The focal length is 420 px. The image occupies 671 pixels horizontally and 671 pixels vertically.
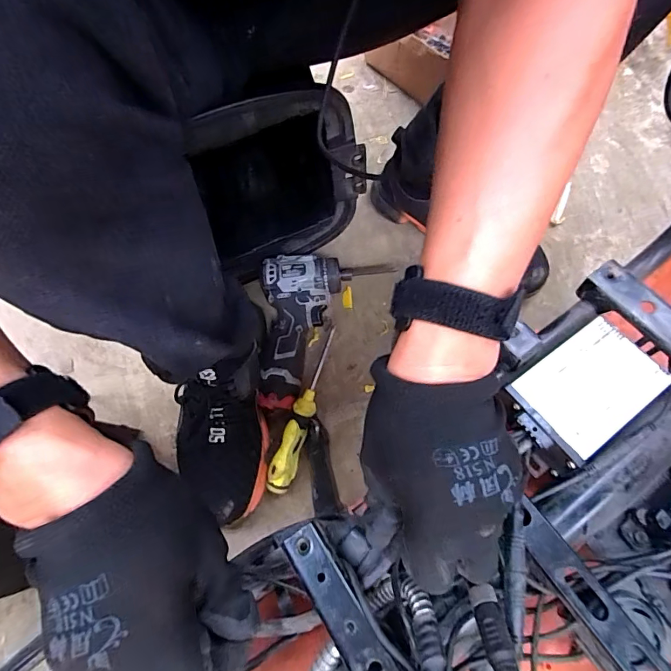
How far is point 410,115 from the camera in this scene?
67.8cm

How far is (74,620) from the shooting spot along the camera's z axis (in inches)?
7.38

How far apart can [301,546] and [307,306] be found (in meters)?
0.323

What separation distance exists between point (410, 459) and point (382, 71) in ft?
2.257

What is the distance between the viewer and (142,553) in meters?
0.194

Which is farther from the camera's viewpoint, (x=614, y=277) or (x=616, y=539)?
(x=614, y=277)

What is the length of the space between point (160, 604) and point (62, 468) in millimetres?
74

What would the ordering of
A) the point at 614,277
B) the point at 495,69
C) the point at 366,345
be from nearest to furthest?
1. the point at 495,69
2. the point at 614,277
3. the point at 366,345

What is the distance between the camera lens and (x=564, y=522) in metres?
0.277

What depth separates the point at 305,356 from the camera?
544mm

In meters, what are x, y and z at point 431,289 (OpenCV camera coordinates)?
(0.048, -0.023, 0.208)

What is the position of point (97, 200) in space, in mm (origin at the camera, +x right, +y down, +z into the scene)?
(-93, -53, 170)

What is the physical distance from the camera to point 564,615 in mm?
258

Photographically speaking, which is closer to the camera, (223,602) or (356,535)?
(223,602)

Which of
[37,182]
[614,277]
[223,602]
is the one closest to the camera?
[37,182]

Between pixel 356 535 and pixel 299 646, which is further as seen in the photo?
pixel 299 646

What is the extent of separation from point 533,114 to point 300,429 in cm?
39.9

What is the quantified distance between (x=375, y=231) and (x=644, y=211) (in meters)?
0.390

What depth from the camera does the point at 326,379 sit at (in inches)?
21.76

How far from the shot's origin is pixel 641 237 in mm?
574

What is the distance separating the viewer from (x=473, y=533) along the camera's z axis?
7.97 inches

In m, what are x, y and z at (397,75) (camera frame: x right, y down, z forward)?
(0.100, -0.418, 0.669)

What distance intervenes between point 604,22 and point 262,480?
1.605 feet
